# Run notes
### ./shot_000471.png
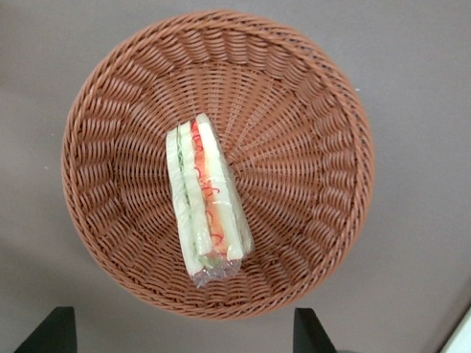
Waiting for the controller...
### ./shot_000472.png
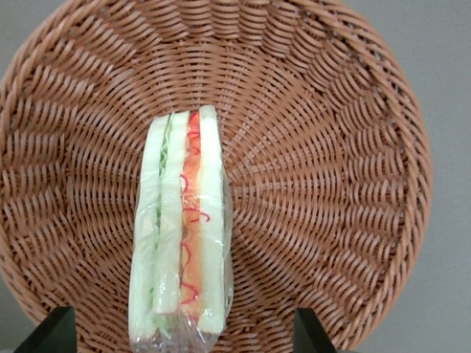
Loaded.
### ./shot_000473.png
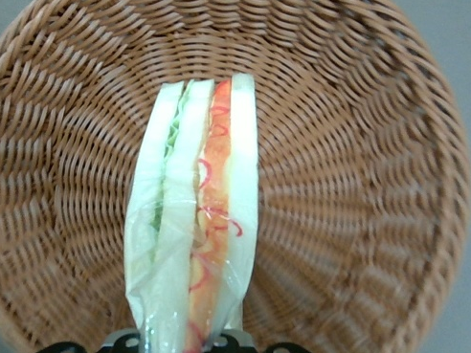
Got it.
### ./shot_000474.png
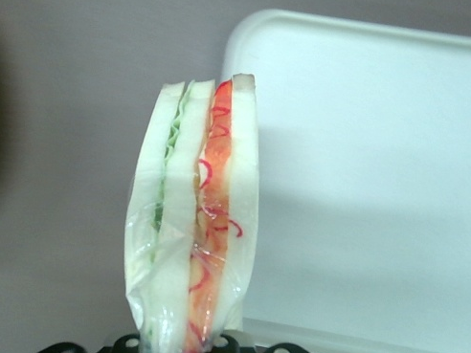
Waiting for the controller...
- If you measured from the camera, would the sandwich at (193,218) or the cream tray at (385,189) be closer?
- the sandwich
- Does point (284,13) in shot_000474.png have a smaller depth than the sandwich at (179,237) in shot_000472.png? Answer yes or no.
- no
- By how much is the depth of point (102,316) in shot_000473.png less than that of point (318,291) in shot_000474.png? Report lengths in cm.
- 6.2 cm
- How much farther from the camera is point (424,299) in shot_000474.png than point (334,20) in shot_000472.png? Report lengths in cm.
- 8.5 cm
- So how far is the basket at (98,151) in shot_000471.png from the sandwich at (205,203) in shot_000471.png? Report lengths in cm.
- 13.8 cm
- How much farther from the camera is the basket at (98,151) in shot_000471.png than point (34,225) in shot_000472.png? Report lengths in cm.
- 11.1 cm
